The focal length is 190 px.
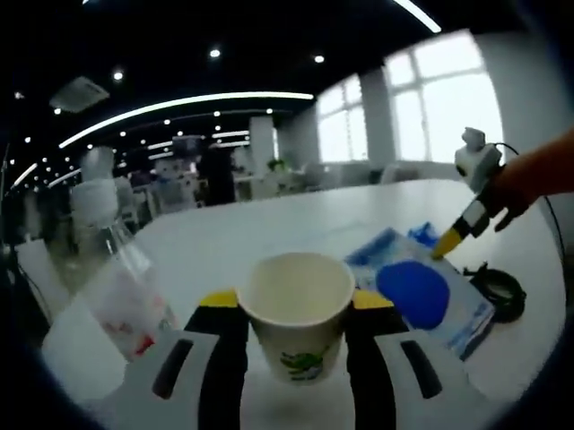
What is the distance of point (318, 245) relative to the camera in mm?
387

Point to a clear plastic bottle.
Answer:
(121, 287)

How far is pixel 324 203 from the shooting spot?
78.7 centimetres

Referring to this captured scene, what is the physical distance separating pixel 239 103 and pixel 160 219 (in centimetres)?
492.5

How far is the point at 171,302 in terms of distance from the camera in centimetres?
21.0

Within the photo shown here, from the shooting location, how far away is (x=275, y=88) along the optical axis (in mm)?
3916

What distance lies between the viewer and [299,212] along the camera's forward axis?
0.675 meters

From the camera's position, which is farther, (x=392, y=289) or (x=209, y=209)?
(x=209, y=209)

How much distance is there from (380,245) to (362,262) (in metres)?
0.039

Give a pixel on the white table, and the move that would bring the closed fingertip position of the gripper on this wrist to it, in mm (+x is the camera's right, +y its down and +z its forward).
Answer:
[269,228], offset (-66, 0, 399)

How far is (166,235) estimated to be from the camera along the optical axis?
0.512 meters

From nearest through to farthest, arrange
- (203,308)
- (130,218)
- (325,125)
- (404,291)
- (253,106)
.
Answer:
(203,308)
(404,291)
(130,218)
(325,125)
(253,106)

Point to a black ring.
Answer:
[498,288]

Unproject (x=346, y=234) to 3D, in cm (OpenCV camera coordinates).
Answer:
(12.3, 5.6, 43.5)

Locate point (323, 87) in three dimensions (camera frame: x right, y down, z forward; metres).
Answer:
(0.706, -3.001, 3.899)

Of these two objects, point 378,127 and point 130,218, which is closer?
point 130,218

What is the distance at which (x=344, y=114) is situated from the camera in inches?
137.68

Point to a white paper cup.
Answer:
(297,322)

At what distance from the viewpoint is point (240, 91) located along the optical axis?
3.587m

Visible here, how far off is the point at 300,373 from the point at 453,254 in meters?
0.345

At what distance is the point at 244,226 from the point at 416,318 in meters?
0.509
